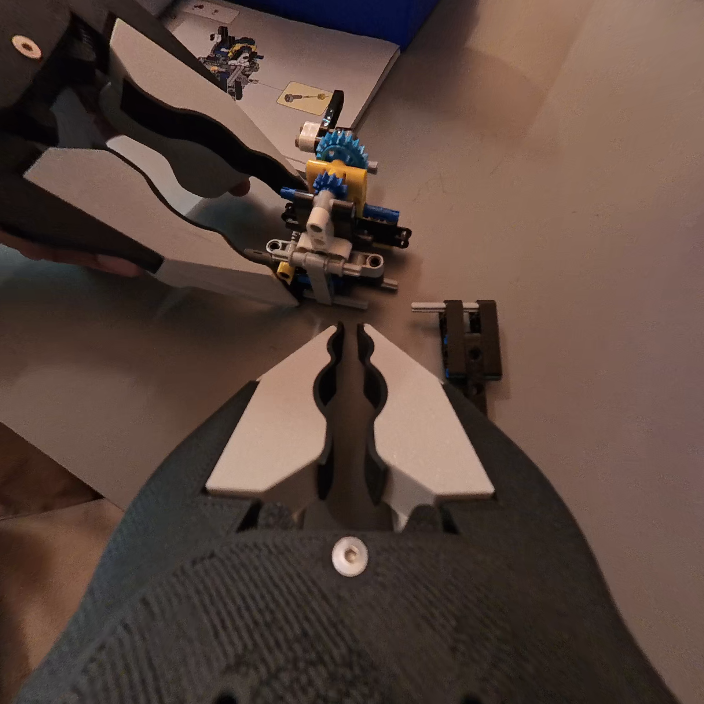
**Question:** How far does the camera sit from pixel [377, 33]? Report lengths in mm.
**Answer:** 211 millimetres

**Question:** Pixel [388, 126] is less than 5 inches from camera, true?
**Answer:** No

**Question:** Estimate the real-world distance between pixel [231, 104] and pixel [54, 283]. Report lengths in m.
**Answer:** 0.145 metres

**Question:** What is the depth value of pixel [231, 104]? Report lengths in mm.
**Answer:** 135 millimetres

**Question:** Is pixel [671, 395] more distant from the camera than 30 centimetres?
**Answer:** No

